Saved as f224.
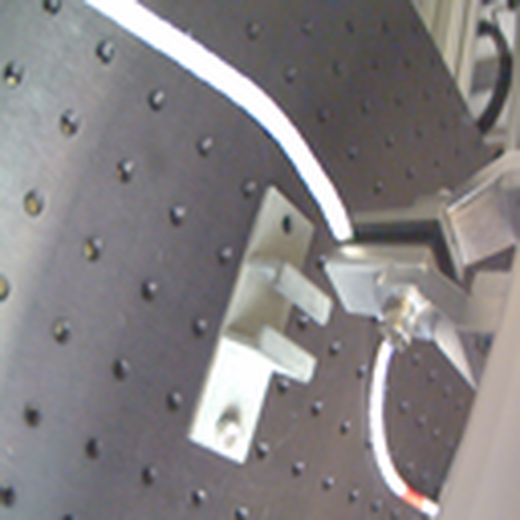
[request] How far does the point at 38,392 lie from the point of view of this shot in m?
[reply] 0.135 m.
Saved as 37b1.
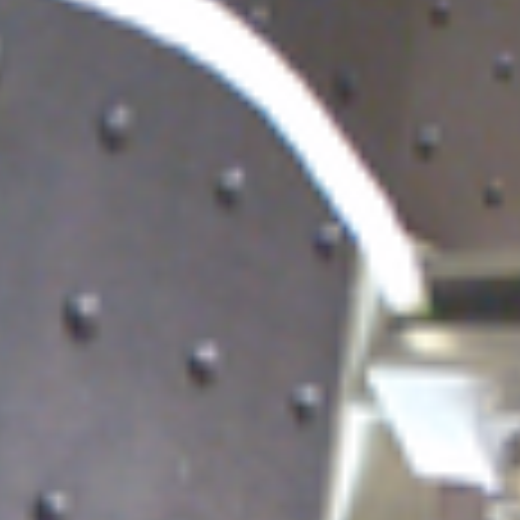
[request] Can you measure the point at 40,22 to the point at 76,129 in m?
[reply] 0.015 m.
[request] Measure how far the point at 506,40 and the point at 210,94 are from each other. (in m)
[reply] 0.093 m.
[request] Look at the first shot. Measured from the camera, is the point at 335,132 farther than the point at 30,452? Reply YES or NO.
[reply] YES.
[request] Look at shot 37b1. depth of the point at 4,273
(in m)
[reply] 0.144 m.
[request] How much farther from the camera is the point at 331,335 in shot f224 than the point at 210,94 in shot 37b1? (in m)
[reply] 0.045 m.
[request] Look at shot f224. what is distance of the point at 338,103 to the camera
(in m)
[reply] 0.219 m.
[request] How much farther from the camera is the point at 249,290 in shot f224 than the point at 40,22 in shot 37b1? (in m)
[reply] 0.032 m.
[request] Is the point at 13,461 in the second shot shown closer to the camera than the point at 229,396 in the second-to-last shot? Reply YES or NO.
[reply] YES.
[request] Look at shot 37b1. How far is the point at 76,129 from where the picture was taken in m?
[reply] 0.153 m.
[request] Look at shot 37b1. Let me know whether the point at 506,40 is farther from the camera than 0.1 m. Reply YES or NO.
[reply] YES.
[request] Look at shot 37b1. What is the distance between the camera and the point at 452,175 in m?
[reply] 0.212 m.
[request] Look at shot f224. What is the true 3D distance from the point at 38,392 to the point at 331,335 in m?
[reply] 0.141 m.
